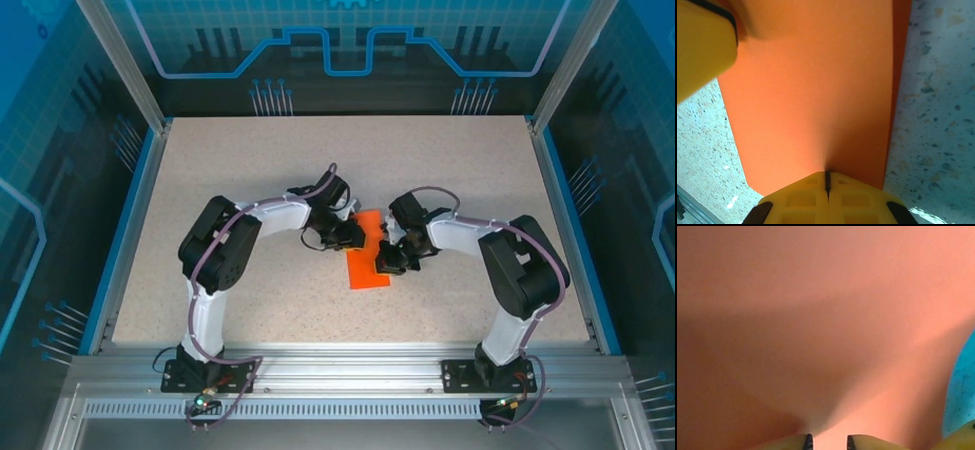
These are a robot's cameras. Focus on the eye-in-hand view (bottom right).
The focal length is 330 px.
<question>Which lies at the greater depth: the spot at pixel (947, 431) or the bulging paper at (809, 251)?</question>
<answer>The spot at pixel (947, 431).</answer>
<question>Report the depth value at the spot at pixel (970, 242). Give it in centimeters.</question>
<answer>11.7 cm.</answer>
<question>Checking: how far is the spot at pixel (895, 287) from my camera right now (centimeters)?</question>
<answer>9.4 cm.</answer>
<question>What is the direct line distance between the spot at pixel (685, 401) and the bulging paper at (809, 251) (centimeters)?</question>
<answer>4.1 cm.</answer>
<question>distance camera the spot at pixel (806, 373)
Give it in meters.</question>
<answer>0.084 m.</answer>
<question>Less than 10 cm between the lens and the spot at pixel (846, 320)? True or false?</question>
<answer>True.</answer>
